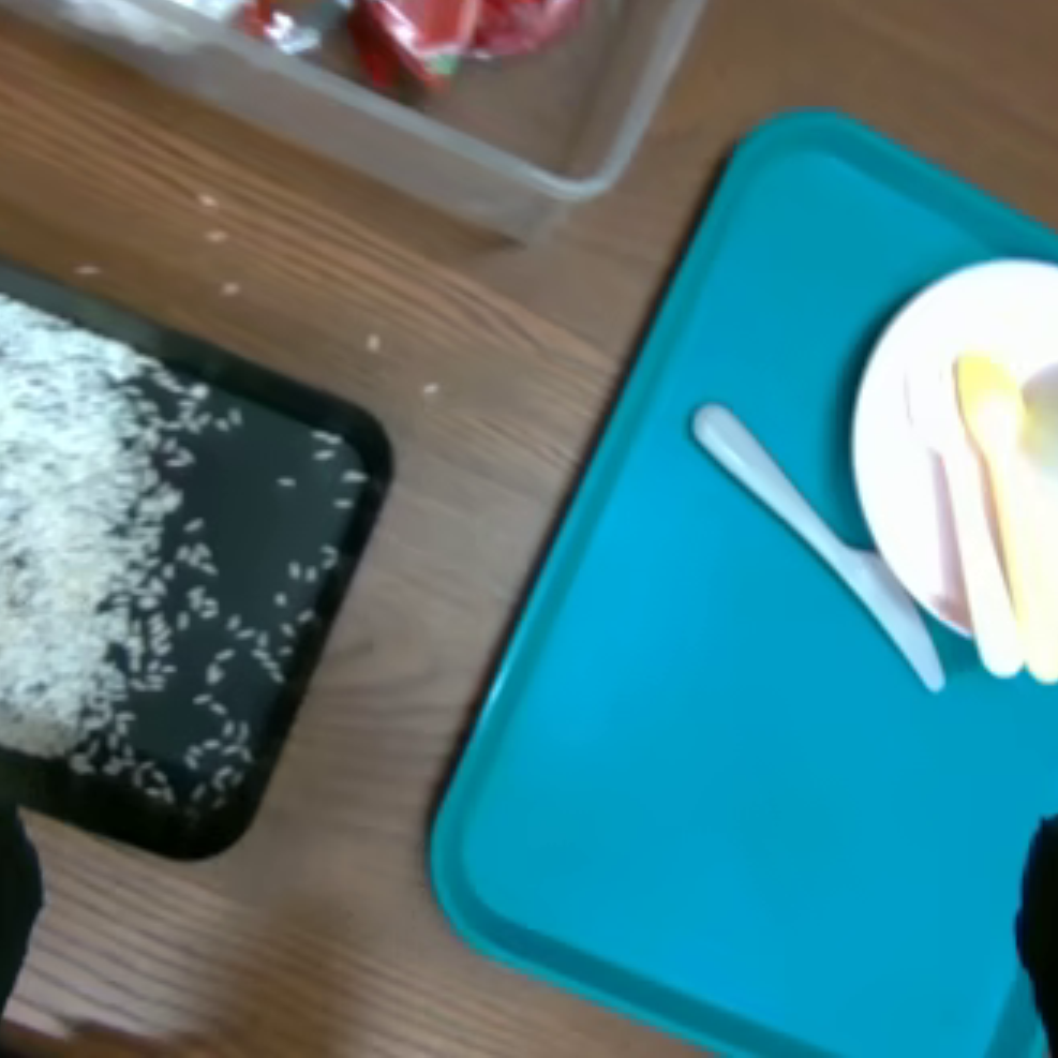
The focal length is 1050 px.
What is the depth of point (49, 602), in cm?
41.9
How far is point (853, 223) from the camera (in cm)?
50.3
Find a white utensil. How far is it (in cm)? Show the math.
Position in the image: (725, 435)
Opposite edges: (702, 406), (941, 663)
Apparent size = √((941 - 702)² + (663 - 406)²) = 351 px
Actual size ≈ 16.6 cm
Depth = focal length · actual size / apparent size = 1050 · 16.6 / 351 = 49.7 cm
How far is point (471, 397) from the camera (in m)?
0.464
